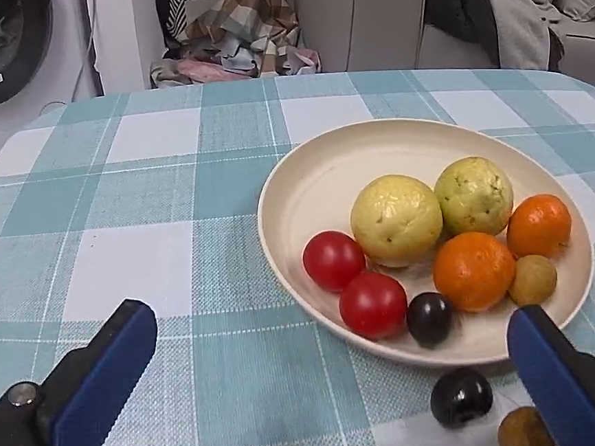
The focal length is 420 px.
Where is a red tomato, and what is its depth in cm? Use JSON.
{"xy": [375, 302], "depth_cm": 17.8}
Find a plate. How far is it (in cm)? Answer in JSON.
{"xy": [310, 193], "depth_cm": 26.9}
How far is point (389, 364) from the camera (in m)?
0.186
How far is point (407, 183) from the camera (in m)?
0.211
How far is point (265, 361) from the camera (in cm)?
18.5
